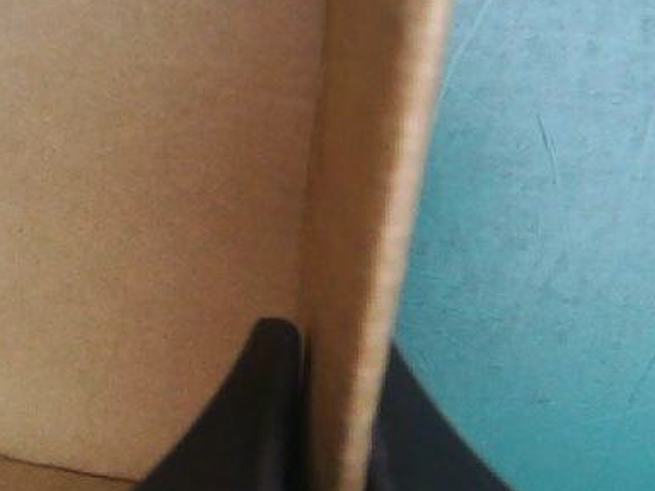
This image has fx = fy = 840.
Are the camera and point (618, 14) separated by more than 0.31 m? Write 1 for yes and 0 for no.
0
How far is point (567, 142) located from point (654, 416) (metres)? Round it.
0.07
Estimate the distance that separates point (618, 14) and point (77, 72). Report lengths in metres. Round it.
0.12
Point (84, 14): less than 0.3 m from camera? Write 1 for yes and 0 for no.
1
